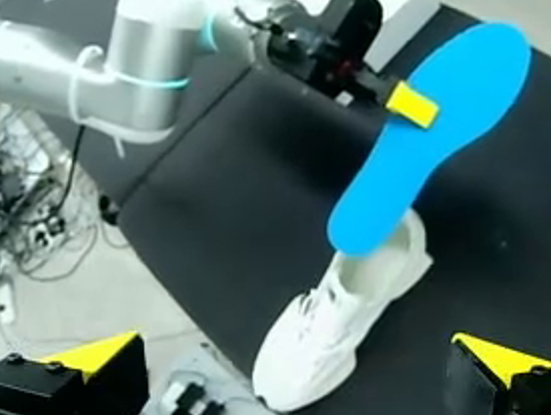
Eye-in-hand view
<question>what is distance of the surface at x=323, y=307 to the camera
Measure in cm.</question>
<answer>Approximately 43.4 cm.</answer>
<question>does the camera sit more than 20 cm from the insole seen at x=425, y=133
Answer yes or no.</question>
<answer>yes</answer>
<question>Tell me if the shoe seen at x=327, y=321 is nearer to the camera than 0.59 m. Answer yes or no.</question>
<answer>yes</answer>
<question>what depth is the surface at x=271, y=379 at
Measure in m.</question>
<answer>0.476 m.</answer>
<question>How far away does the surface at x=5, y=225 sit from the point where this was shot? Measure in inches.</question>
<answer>Around 67.9 in.</answer>
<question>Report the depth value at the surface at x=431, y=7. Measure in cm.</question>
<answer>Close to 66.6 cm.</answer>
